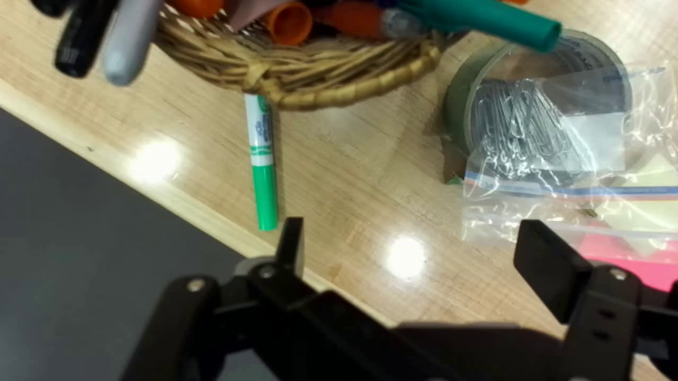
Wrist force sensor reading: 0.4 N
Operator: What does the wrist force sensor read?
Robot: The wrist force sensor reads 0.4 N.
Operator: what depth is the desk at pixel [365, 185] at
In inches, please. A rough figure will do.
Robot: 11 inches
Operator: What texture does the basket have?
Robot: The basket has a woven, wicker-like texture.
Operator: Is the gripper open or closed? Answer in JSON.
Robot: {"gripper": "open"}
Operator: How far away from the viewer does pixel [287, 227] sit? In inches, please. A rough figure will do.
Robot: 6 inches
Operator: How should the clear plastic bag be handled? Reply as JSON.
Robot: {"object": "clear plastic bag", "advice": "Grip it gently and keep it level so the contents don't spill or poke through."}
